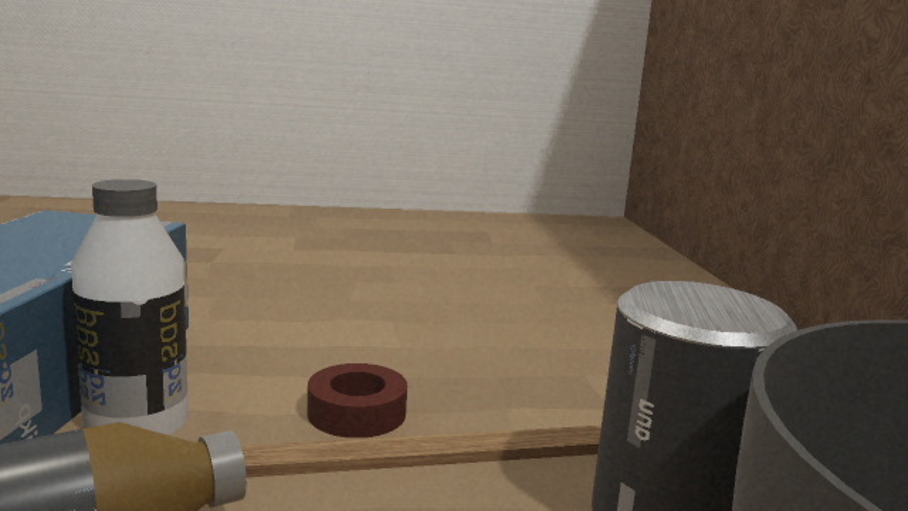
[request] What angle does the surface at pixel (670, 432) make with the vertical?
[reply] 0°
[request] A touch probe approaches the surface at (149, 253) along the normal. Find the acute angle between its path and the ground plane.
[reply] 28°
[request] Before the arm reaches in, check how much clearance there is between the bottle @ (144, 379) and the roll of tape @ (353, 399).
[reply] 6.5 centimetres
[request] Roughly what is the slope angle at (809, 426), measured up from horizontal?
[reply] 87°
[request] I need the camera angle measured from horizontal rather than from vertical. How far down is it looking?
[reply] 16°
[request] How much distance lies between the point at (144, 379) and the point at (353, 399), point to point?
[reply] 10.9 centimetres
